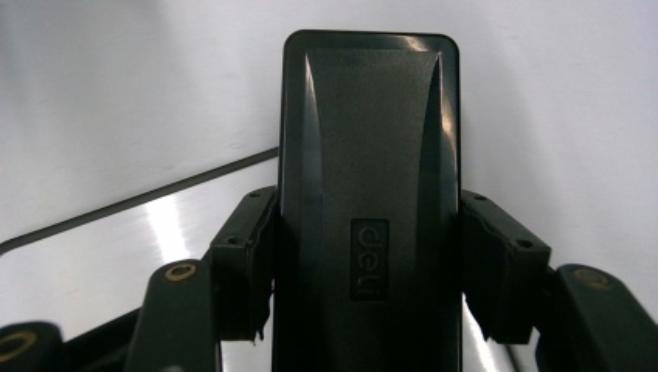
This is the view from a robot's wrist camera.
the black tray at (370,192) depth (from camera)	8 centimetres
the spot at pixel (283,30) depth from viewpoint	13 centimetres
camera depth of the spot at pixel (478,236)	7 centimetres
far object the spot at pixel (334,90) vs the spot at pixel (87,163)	the spot at pixel (87,163)
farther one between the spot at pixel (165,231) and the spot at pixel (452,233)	the spot at pixel (165,231)
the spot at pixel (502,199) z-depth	13 centimetres
